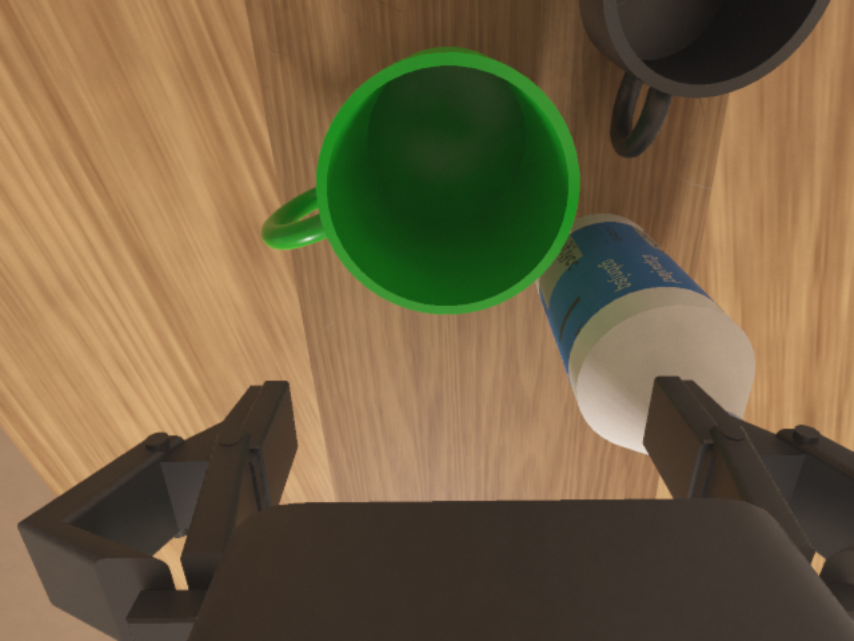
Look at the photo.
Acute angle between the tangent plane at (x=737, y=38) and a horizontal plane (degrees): 85
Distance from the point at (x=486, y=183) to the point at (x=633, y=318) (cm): 12
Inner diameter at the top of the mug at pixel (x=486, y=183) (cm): 8
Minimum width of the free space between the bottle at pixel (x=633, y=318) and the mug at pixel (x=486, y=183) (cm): 3
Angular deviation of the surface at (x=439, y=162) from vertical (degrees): 90
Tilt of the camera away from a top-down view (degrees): 28
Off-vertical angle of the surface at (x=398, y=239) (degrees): 0
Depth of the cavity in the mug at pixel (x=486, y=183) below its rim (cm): 11
